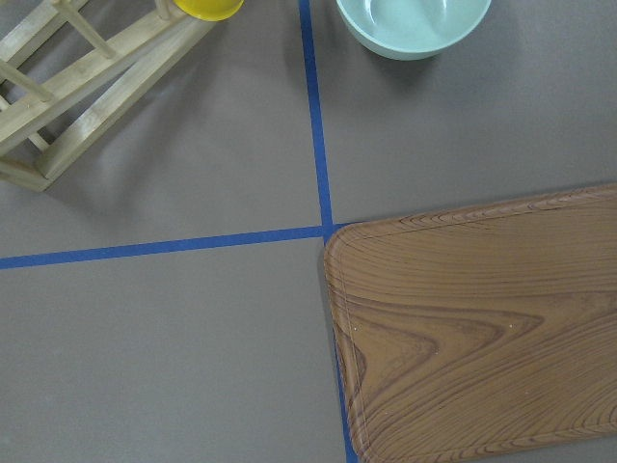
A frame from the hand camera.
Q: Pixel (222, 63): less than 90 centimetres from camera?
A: yes
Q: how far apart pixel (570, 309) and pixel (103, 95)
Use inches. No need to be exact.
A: approx. 18 inches
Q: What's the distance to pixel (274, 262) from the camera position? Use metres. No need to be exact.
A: approx. 0.41 metres
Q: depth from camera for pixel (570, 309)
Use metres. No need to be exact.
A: approx. 0.39 metres
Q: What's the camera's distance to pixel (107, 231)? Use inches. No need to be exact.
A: approx. 16 inches
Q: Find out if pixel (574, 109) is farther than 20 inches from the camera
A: no
